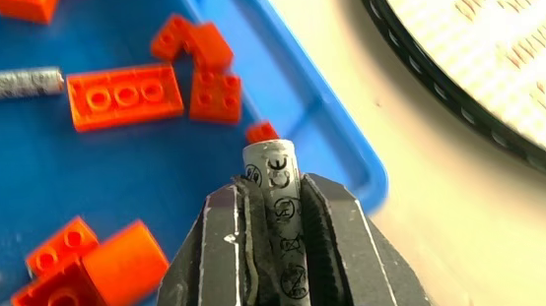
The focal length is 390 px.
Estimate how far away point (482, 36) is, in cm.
30.2
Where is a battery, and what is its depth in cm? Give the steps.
Location: (43, 81)
Opposite edges: (14, 70), (17, 98)
Size in the image = √((17 − 14)² + (98 − 70)²) = 28 px
Real size ≈ 1.5 cm
Distance = focal length × real size / size in the image = 390 × 1.5 / 28 = 20.9 cm
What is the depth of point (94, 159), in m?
0.214
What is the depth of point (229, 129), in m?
0.239
